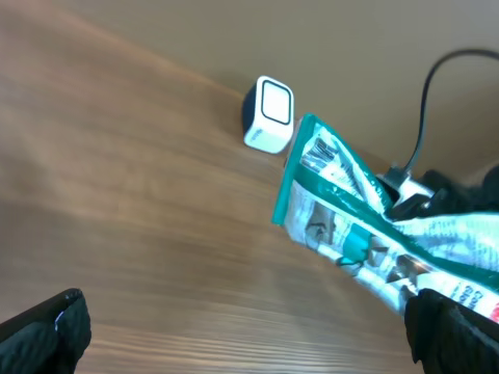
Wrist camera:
Q1. Looking at the gripper, is the green packet at (x=478, y=256) off to its left or its right?
A1. Right

Q2. Looking down the gripper's axis, how far ahead of the tips is the green packet at (x=478, y=256)?
A2. Approximately 0.165 m

